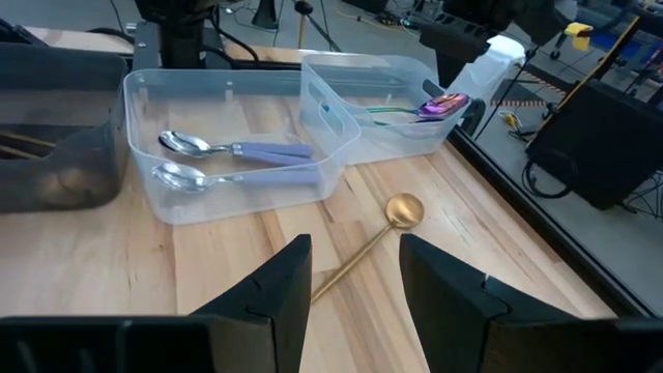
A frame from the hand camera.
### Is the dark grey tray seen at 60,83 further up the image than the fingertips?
Yes.

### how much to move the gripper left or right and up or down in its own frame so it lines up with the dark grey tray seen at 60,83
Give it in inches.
It's 12.4 inches left and 1.4 inches up in the gripper's frame.

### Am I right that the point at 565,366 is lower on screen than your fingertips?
Yes.

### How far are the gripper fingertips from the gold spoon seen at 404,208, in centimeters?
Distance is 25.1 centimeters.

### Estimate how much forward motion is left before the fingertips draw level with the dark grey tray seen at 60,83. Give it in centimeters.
Approximately 29.3 centimeters.

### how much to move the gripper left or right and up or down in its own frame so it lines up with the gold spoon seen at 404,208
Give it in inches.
In the gripper's own frame, pointing the fingers straight at the gold spoon seen at 404,208 calls for a shift of 2.7 inches right and 3.5 inches down.

